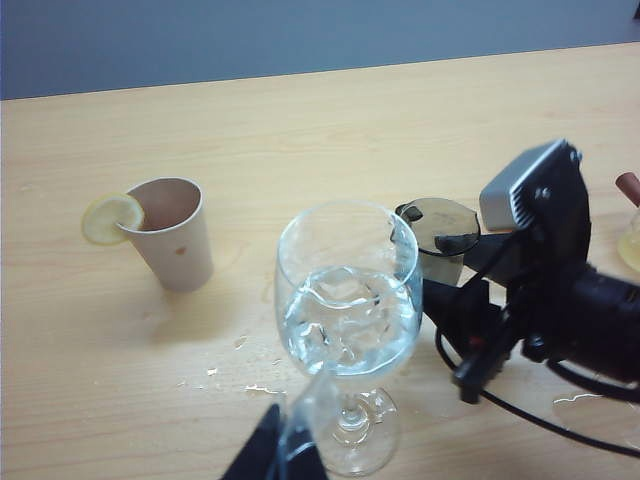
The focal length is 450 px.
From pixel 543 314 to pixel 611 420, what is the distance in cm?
14.7

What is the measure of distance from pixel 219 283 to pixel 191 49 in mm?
651

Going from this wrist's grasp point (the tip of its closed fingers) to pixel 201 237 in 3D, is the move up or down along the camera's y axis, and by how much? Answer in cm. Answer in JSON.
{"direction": "up", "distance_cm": 4.1}

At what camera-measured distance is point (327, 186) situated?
0.553 metres

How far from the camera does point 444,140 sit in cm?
60.7

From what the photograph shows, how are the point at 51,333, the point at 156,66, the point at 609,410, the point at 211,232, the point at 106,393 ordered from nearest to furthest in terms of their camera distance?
the point at 609,410 < the point at 106,393 < the point at 51,333 < the point at 211,232 < the point at 156,66

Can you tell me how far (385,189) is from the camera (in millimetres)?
544

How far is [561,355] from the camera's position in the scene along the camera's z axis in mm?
276

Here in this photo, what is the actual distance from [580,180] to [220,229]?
0.365 m

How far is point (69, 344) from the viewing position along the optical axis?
413 mm

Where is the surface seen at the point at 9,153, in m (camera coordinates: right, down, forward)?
(-0.442, -0.122, 0.631)

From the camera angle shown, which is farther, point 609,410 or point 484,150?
point 484,150

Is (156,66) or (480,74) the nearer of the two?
(480,74)

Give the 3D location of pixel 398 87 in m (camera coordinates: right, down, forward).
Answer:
(0.109, -0.240, 0.709)

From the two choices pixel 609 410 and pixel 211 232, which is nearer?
pixel 609 410

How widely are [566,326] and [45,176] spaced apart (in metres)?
0.616

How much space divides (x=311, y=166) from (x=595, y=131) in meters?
0.379

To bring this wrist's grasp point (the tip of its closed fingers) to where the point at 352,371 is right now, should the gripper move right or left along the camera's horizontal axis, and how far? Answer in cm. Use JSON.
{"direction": "right", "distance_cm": 2.1}

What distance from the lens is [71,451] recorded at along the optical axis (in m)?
0.347

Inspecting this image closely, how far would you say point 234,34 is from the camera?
0.913 metres

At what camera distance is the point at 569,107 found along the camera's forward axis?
2.117 feet

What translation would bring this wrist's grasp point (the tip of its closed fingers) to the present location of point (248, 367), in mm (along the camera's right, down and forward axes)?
(-59, 70, 294)

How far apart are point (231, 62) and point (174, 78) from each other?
12.3 cm

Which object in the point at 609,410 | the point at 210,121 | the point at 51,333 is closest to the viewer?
the point at 609,410

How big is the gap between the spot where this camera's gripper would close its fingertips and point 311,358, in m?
0.134

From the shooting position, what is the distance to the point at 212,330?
41.7 cm

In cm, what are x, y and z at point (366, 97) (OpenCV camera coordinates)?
(5.8, -22.0, 69.4)
